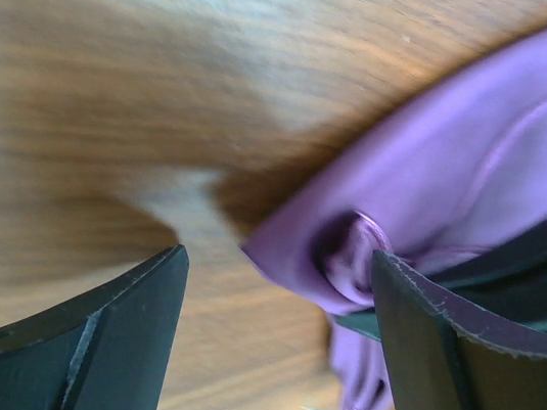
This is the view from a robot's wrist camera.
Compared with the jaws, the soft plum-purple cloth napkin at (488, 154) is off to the right.
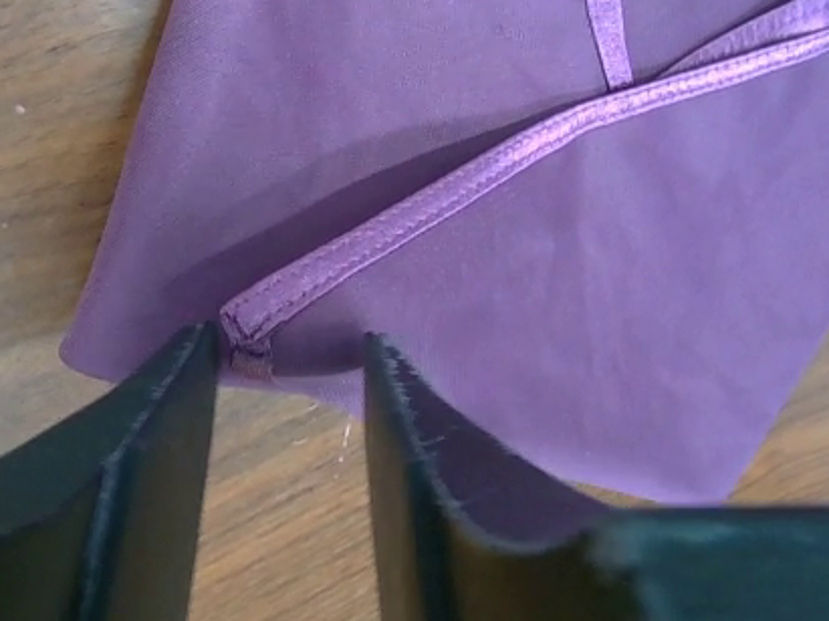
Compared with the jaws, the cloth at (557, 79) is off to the right.
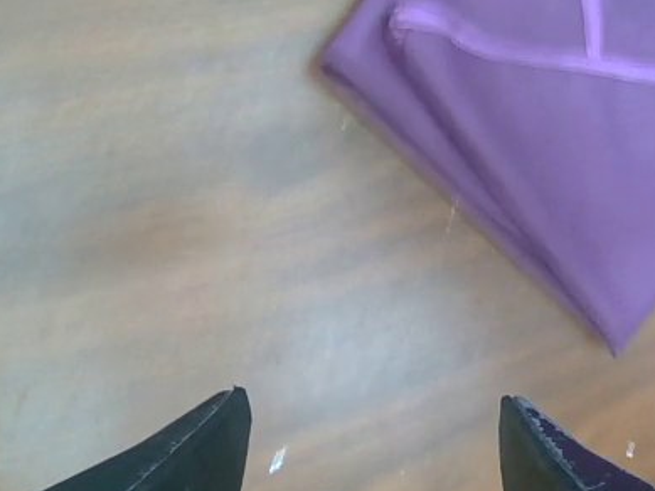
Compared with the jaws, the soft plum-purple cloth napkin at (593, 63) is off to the right.
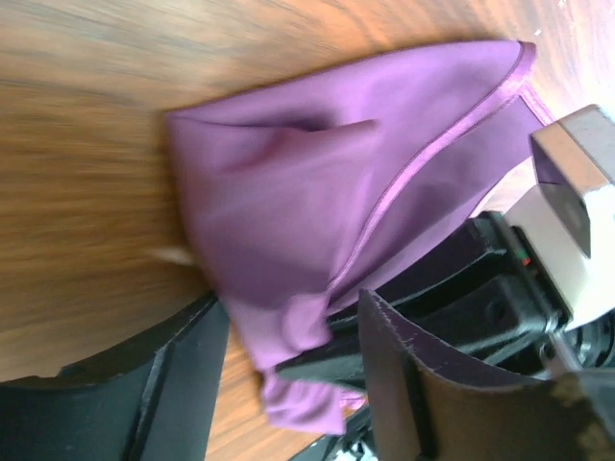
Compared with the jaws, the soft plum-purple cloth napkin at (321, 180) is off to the right.
